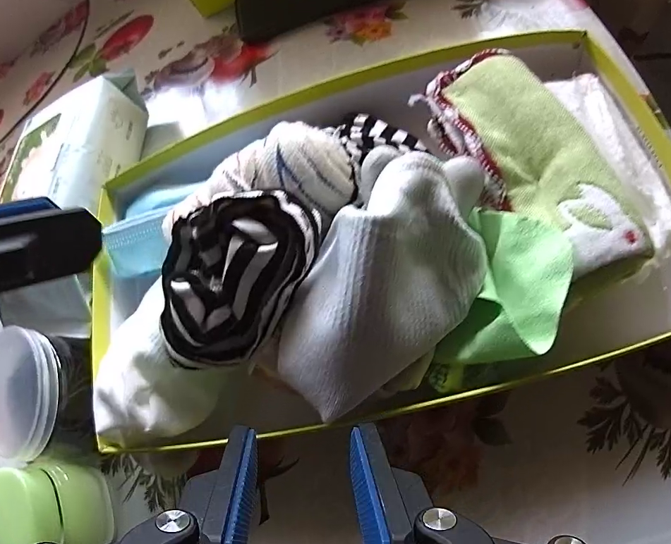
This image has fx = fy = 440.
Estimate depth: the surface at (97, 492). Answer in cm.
18.2 cm
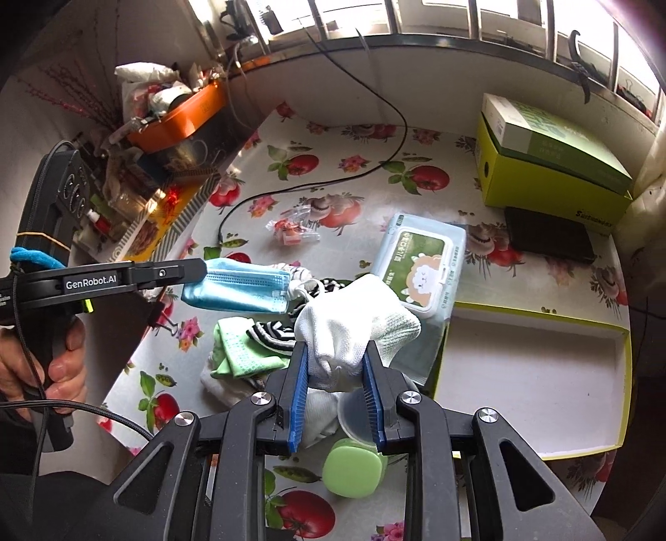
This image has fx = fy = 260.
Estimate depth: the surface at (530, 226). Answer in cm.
28.3 cm
